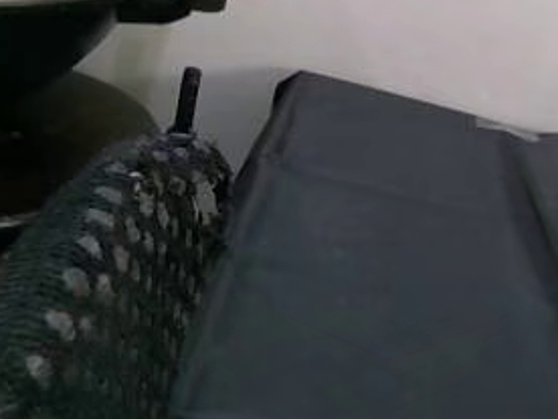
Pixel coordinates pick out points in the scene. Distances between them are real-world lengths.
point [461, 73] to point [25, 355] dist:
27.1 inches.
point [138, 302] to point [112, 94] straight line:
23.4 inches.
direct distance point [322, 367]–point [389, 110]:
15.1 inches.
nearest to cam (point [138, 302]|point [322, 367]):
Point [138, 302].
